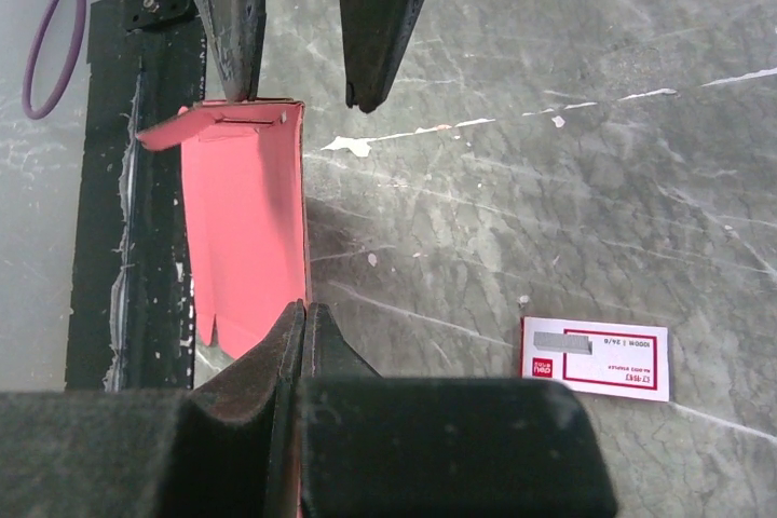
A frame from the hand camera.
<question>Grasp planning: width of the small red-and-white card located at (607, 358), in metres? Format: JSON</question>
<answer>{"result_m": 0.036}</answer>
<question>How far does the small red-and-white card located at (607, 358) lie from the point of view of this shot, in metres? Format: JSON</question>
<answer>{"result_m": 0.240}</answer>
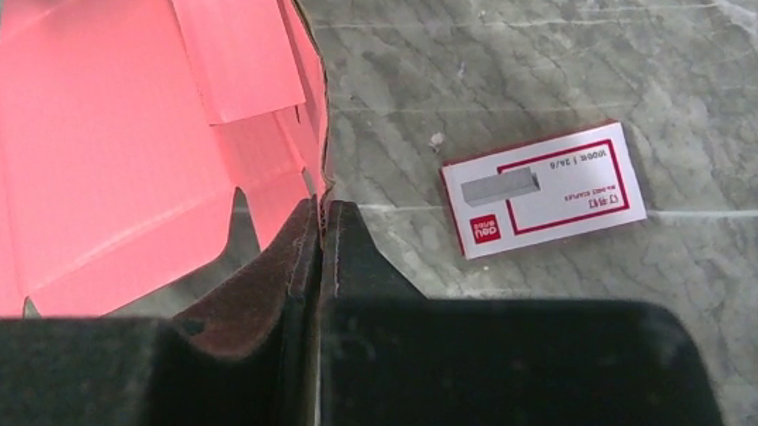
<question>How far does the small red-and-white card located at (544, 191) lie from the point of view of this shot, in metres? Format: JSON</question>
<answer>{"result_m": 0.230}</answer>
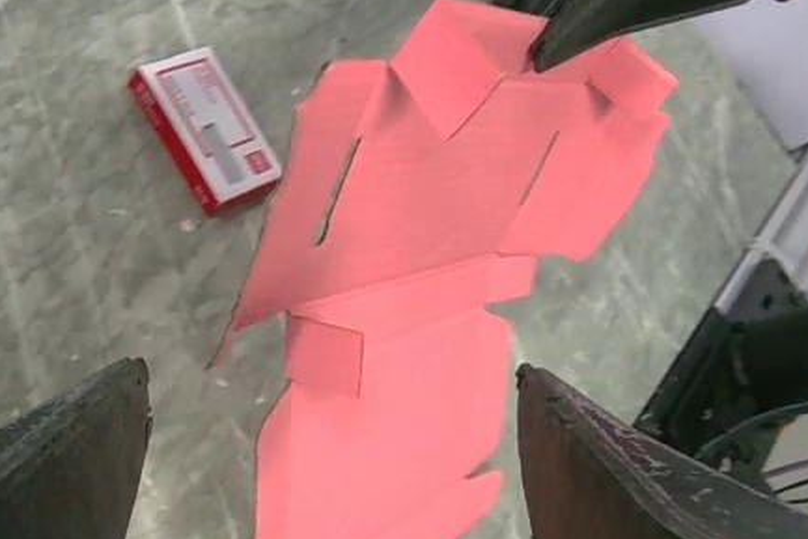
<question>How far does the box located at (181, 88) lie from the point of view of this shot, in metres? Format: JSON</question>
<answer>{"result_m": 0.345}</answer>
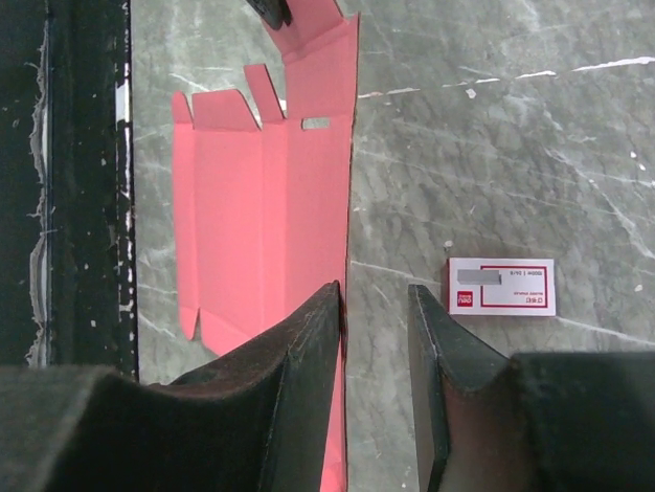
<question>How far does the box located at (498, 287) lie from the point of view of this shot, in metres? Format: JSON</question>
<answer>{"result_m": 0.294}</answer>
